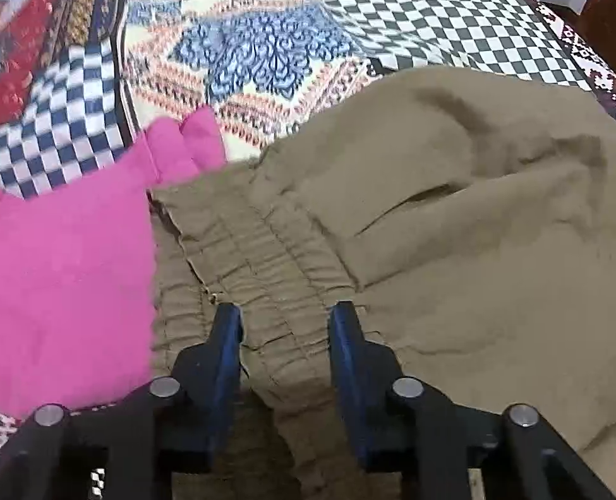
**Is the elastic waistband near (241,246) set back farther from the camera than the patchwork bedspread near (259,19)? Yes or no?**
No

